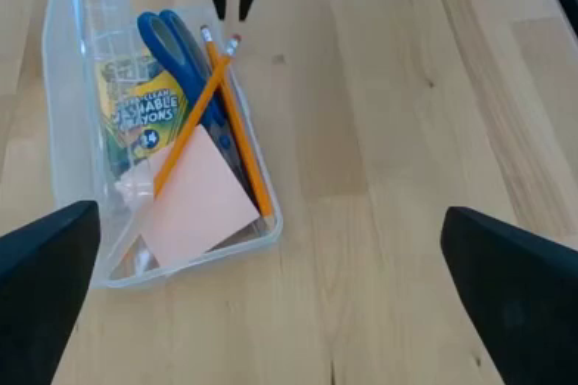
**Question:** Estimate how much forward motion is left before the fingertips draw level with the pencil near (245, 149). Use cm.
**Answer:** 23.8 centimetres more.

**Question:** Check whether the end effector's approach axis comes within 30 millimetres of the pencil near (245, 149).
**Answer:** No.

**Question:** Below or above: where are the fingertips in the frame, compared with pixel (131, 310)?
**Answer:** The fingertips appear above pixel (131, 310) in the frame.

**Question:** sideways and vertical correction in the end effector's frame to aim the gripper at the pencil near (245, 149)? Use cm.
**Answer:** Move 0.2 centimetres right and 6.9 centimetres down.

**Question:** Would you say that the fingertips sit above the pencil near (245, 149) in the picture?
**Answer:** No.

